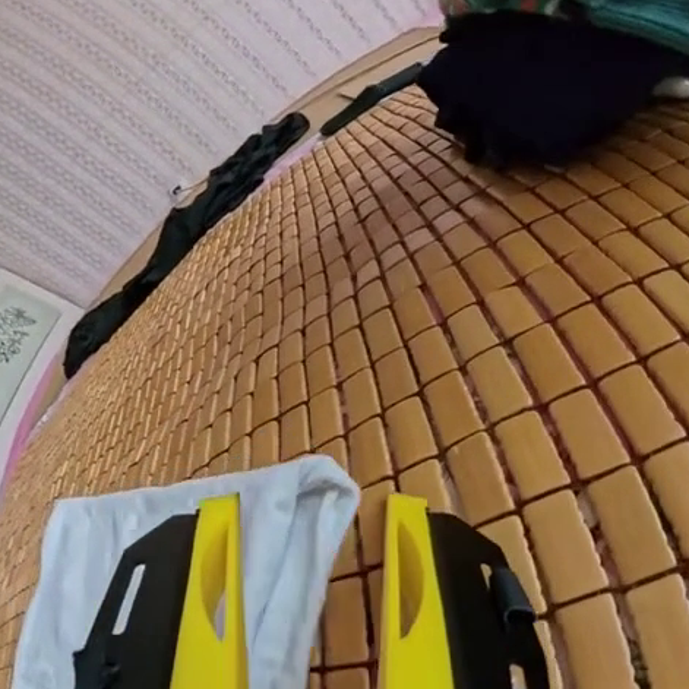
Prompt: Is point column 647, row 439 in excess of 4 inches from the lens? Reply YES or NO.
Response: YES.

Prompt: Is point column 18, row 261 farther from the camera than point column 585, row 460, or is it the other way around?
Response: Point column 18, row 261.

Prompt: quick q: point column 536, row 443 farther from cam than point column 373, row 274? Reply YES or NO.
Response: NO.

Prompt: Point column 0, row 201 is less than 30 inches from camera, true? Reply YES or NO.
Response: NO.

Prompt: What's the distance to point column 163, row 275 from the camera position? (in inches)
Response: About 35.7 inches.

